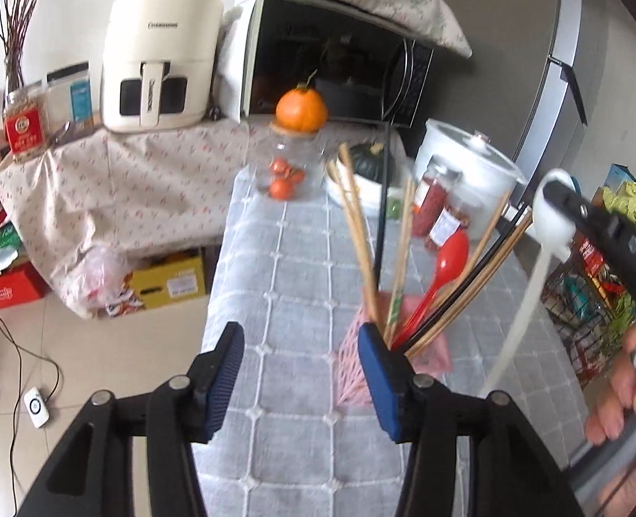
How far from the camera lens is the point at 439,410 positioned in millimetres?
64

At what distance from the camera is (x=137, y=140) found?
15.49 inches

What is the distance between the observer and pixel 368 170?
1.477 ft

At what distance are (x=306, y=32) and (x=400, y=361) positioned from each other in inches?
20.57

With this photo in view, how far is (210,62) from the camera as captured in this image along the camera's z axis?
0.41 m

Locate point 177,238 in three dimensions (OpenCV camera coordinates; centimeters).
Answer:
(-29.0, -4.3, 51.8)

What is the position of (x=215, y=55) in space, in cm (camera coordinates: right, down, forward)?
(-20.8, -43.3, 43.9)

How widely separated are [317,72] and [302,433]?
22.22 inches

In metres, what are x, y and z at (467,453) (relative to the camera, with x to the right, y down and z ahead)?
(0.168, 0.211, 0.212)

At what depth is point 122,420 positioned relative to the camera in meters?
0.06

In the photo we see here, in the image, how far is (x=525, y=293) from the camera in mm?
438

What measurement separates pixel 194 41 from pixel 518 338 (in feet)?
2.47

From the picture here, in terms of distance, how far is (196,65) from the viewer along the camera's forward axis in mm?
378

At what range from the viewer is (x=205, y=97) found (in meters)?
0.45

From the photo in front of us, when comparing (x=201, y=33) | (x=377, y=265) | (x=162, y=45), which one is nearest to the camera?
(x=377, y=265)

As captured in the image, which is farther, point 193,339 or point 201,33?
point 193,339

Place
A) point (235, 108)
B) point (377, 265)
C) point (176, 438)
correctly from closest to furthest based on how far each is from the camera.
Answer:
point (176, 438), point (377, 265), point (235, 108)

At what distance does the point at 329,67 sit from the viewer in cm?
44.6

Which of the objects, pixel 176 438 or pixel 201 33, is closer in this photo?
pixel 176 438

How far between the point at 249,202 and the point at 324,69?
0.994ft

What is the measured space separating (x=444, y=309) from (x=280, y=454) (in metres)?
0.19

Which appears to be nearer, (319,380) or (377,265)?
(377,265)

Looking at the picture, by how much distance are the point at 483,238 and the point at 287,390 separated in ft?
0.74
